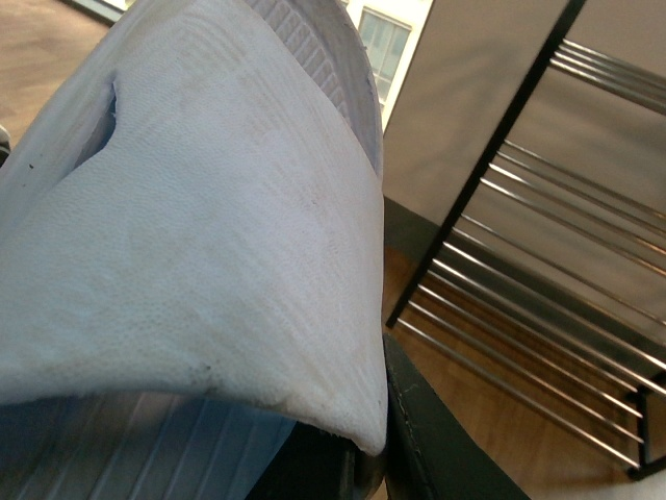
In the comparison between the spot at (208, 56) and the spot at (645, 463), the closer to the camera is the spot at (208, 56).
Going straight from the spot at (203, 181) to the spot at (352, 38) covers 8 centimeters.
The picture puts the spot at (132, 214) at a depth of 6 centimeters.
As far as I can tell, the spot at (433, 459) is 6 centimeters from the camera.
